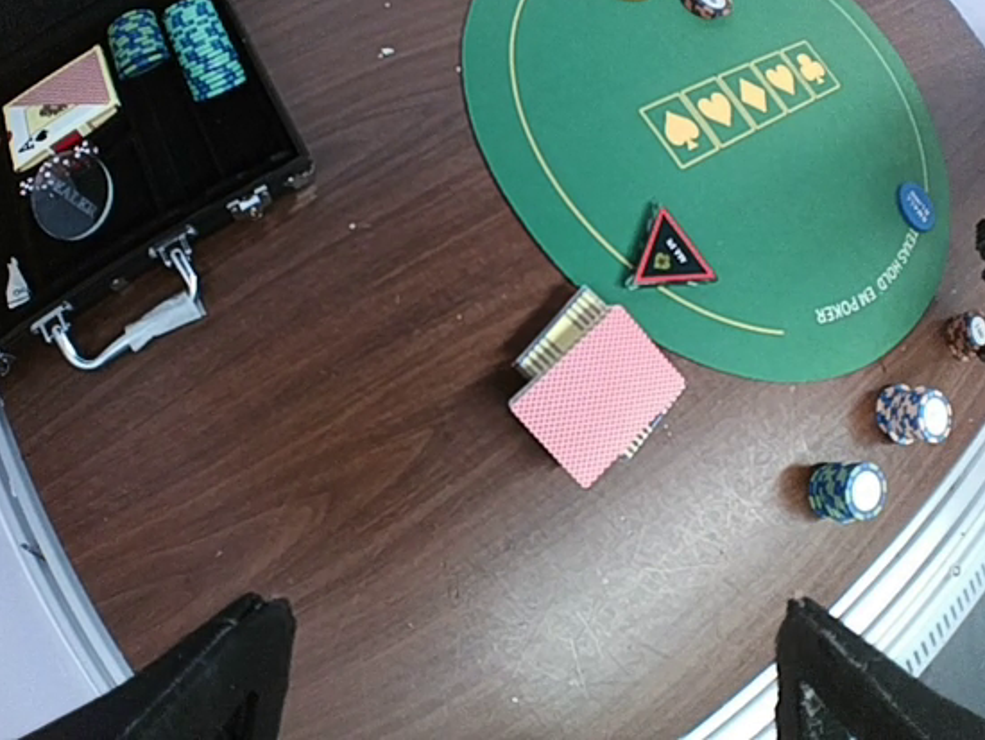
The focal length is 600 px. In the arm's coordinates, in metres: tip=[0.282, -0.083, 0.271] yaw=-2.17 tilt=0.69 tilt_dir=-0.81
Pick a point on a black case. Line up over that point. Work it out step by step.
Black case: pixel (237, 149)
Where the gripper would land: (450, 525)
Error right in the picture: about -0.150 m
Error up in the picture: about 0.225 m
Picture right, in the arm's axes = (cos(yaw), sin(yaw)) = (cos(-2.17), sin(-2.17)) = (-0.564, -0.826)
Picture up, in the arm's axes = (-sin(yaw), cos(yaw)) = (0.826, -0.564)
Move = error right * picture right + error up * picture up = -0.150 * (-0.564, -0.826) + 0.225 * (0.826, -0.564) = (0.270, -0.003) m
Target = tip + move = (0.282, -0.083) + (0.270, -0.003) = (0.552, -0.086) m
Length of the move = sqrt(0.270^2 + (-0.003)^2) = 0.270 m
Lined up before moving (within 0.02 m)? 0.270 >= 0.02, so no
